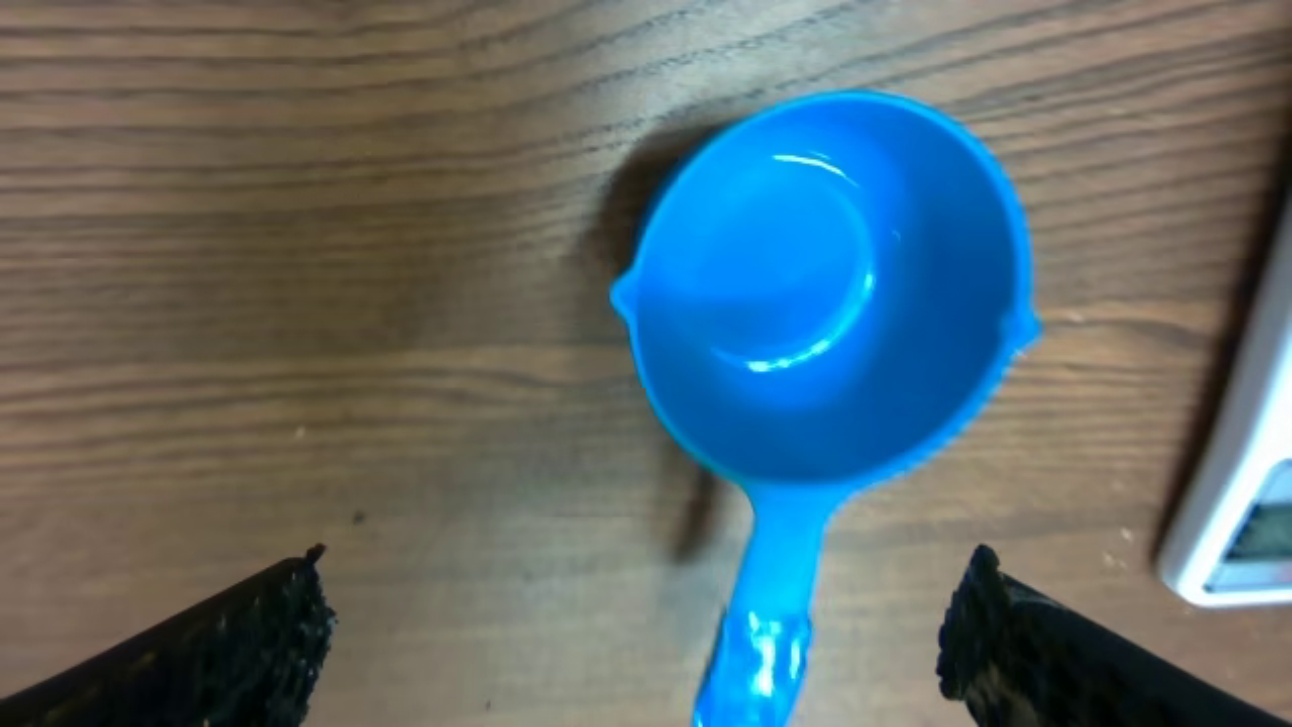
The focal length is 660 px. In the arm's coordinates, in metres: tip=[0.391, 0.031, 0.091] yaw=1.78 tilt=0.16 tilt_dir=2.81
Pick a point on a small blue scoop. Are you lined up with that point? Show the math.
Small blue scoop: pixel (822, 293)
Spot straight below the gripper: (617, 372)
Gap right in the picture ≈ 0.057 m
Gap up in the picture ≈ 0.024 m
Picture right, in the arm's axes = (cos(yaw), sin(yaw)) = (cos(1.78), sin(1.78)) = (-0.208, 0.978)
Picture up, in the arm's axes = (-sin(yaw), cos(yaw)) = (-0.978, -0.208)
Move = gap right * picture right + gap up * picture up = 0.057 * (-0.208, 0.978) + 0.024 * (-0.978, -0.208) = (-0.035, 0.051) m
New position = tip + move = (0.391, 0.031) + (-0.035, 0.051) = (0.356, 0.082) m
Length of the move = sqrt((-0.035)^2 + 0.051^2) = 0.062 m
Lined up (within 0.02 m)? 0.062 >= 0.02, so no
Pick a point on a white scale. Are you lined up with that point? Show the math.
White scale: pixel (1226, 546)
Spot straight below the gripper: (617, 372)
Gap right in the picture ≈ 0.196 m
Gap up in the picture ≈ -0.058 m
Picture right, in the arm's axes = (cos(yaw), sin(yaw)) = (cos(1.78), sin(1.78)) = (-0.208, 0.978)
Picture up, in the arm's axes = (-sin(yaw), cos(yaw)) = (-0.978, -0.208)
Move = gap right * picture right + gap up * picture up = 0.196 * (-0.208, 0.978) + (-0.058) * (-0.978, -0.208) = (0.016, 0.204) m
New position = tip + move = (0.391, 0.031) + (0.016, 0.204) = (0.407, 0.235) m
Length of the move = sqrt(0.016^2 + 0.204^2) = 0.205 m
Lined up (within 0.02 m)? 0.205 >= 0.02, so no
